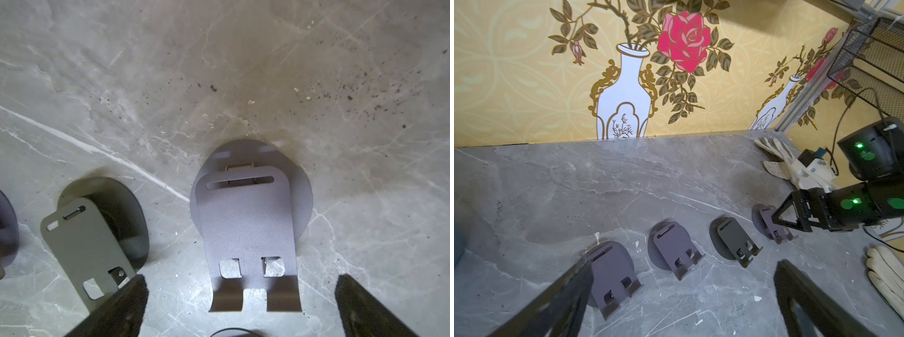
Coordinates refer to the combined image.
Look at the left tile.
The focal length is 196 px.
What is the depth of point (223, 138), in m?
0.136
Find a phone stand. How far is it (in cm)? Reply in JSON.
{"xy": [247, 224], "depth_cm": 12.3}
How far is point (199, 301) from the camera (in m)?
0.161
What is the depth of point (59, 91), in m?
0.148
